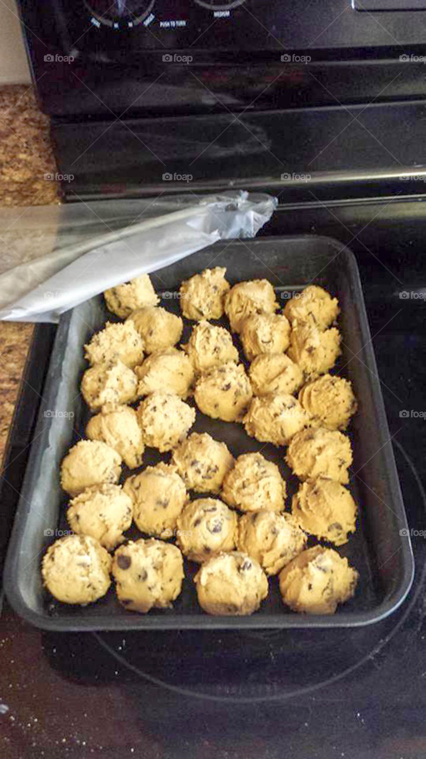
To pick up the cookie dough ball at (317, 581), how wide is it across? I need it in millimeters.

About 47 millimeters, judging by the image.

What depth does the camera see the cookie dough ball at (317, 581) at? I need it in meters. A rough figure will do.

I'd say 0.64 meters.

